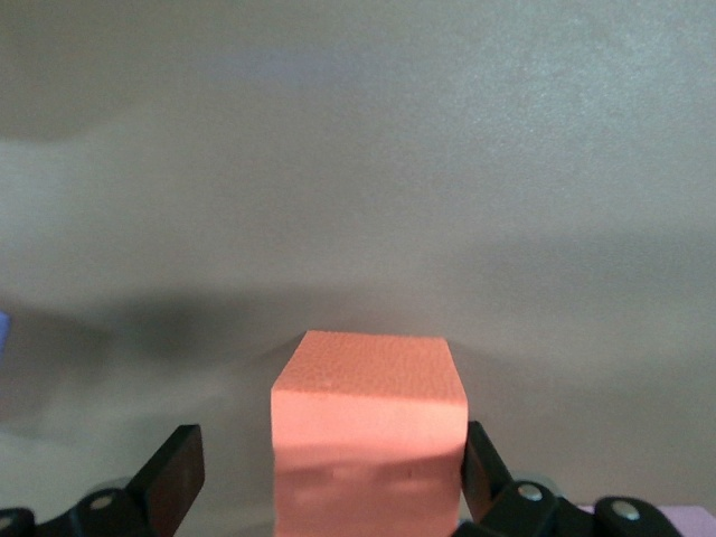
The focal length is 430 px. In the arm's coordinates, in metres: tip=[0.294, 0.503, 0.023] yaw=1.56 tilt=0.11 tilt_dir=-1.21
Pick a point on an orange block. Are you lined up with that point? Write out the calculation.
Orange block: pixel (369, 408)
Spot straight below the gripper: (331, 427)
Gap right in the image ~ 0.017 m
Gap up in the image ~ 0.024 m
Image right, in the arm's axes = (cos(yaw), sin(yaw)) = (cos(1.56), sin(1.56)) = (0.011, 1.000)
Image up, in the arm's axes = (-sin(yaw), cos(yaw)) = (-1.000, 0.011)
Move = gap right * image right + gap up * image up = 0.017 * (0.011, 1.000) + 0.024 * (-1.000, 0.011) = (-0.024, 0.017) m
Goal = tip + move = (0.294, 0.503) + (-0.024, 0.017) = (0.270, 0.520) m
Distance to move = sqrt((-0.024)**2 + 0.017**2) = 0.029 m
Lined up (within 0.02 m)? 0.029 >= 0.02, so no
